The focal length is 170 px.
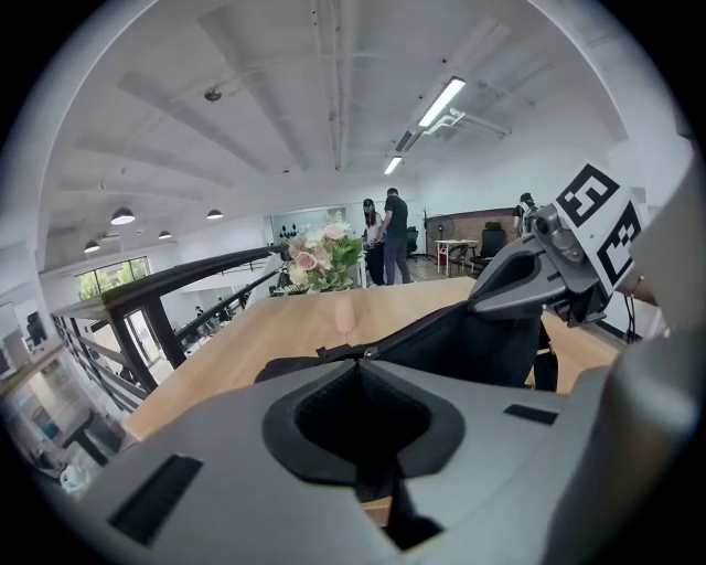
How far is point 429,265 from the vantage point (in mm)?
4254

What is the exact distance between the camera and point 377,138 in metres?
3.35

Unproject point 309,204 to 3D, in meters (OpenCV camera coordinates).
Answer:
(-1.445, -2.555, 5.154)

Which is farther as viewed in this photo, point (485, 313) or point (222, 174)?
point (222, 174)

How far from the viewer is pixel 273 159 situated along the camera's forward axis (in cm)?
385.0

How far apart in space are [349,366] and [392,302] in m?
0.57

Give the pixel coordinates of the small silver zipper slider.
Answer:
[367, 354]

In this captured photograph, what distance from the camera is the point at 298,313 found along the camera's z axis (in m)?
0.62

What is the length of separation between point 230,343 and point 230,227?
19.626 ft

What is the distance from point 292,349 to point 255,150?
5.09 meters

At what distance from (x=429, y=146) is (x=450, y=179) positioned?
0.97 meters

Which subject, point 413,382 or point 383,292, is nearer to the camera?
point 413,382

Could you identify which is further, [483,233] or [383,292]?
[483,233]

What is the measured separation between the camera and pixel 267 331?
502 mm

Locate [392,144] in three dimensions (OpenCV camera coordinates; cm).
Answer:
(102.9, -359.5, 355.4)

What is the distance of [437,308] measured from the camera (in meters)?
0.55

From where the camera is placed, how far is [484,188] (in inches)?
101.15

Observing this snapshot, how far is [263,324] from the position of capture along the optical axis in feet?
1.79
